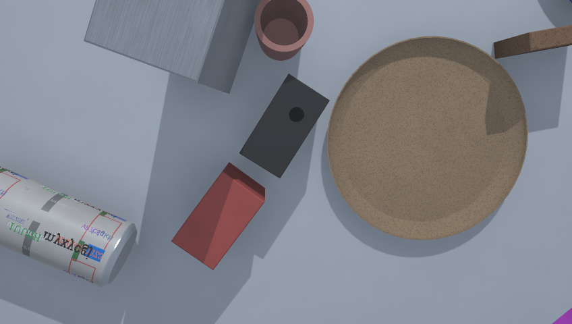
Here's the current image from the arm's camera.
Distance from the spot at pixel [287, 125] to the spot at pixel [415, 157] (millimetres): 126 mm
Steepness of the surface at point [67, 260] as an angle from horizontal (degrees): 16 deg
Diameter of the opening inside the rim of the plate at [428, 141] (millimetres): 167 mm
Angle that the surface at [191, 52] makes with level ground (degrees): 0 deg
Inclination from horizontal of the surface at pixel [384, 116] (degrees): 0 deg
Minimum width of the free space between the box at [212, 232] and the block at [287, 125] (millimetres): 18 mm
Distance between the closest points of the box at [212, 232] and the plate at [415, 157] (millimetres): 57 mm
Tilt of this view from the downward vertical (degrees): 8 deg
